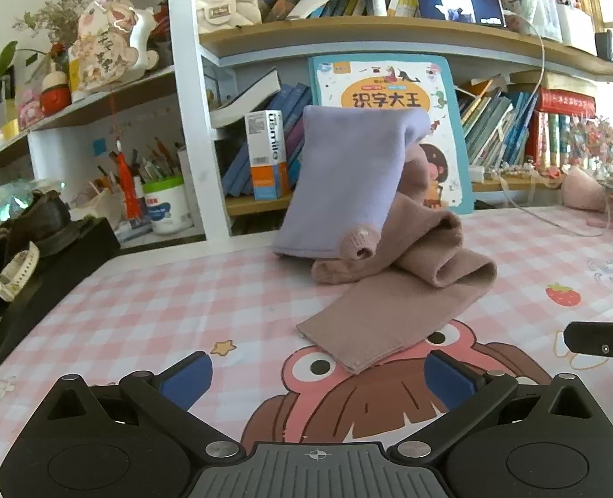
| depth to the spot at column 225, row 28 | 41.2 cm |
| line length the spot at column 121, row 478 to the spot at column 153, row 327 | 26.0 cm |
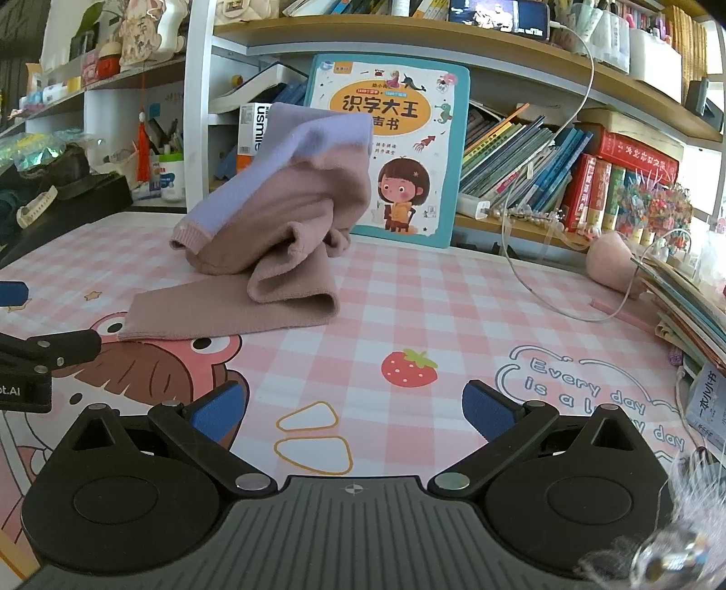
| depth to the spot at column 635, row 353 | 24.9 cm |
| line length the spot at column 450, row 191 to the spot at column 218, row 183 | 39.1 cm |
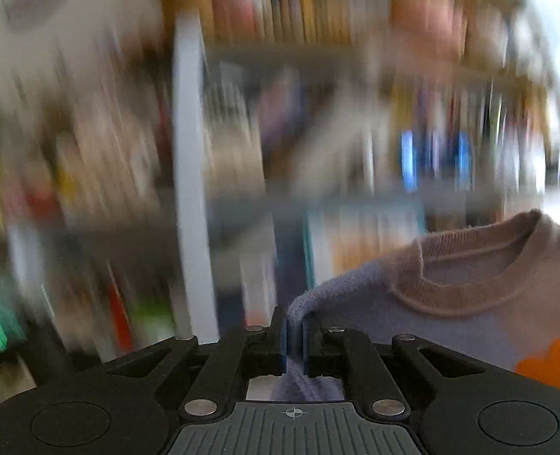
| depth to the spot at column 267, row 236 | 52.7 cm |
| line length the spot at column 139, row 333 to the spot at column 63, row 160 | 34.5 cm |
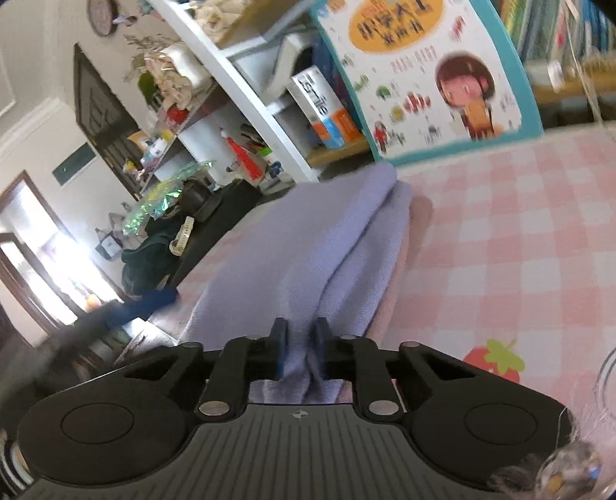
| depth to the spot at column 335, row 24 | 30.8 cm |
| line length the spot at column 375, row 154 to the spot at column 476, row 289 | 28.4 cm |
